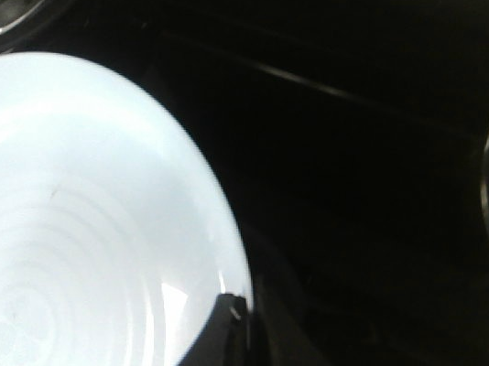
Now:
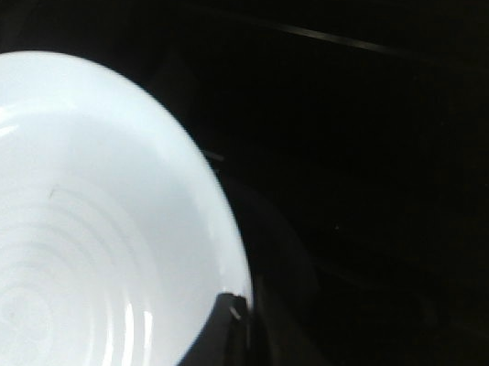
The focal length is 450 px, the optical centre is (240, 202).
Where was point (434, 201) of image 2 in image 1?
[389, 255]
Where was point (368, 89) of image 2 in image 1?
[342, 156]
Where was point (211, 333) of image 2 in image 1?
on the gripper
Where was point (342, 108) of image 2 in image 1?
[319, 170]
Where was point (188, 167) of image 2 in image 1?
moved
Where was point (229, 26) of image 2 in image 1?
[229, 90]
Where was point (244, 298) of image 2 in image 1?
on the gripper
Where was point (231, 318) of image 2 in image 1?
on the gripper
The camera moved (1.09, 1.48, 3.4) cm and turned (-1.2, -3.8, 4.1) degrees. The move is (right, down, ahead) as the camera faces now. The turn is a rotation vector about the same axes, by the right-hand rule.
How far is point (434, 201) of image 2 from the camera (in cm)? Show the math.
Match in image 1: (389, 255)
Lens distortion: small
With the camera's turn undone = (389, 255) rotated by (1.2, 3.8, -4.1) degrees = (426, 235)
Shift in y = 235 - 201 = 34 px
Pixels from centre = 235 - 202 = 33 px
Depth = (focal length * move down - pixels from centre * move ahead) / shift = (450 * 1.48 - 33 * 3.4) / 34 = (666 - 112.2) / 34 = 553.8 / 34 = 16.3 cm
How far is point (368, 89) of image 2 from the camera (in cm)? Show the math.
Match in image 1: (342, 156)
Lens distortion: small
With the camera's turn undone = (342, 156) rotated by (1.2, 3.8, -4.1) degrees = (370, 137)
Shift in y = 137 - 89 = 48 px
Pixels from centre = 137 - 202 = -65 px
Depth = (focal length * move down - pixels from centre * move ahead) / shift = (450 * 1.48 - (-65) * 3.4) / 48 = (666 - (-221)) / 48 = 887 / 48 = 18.5 cm
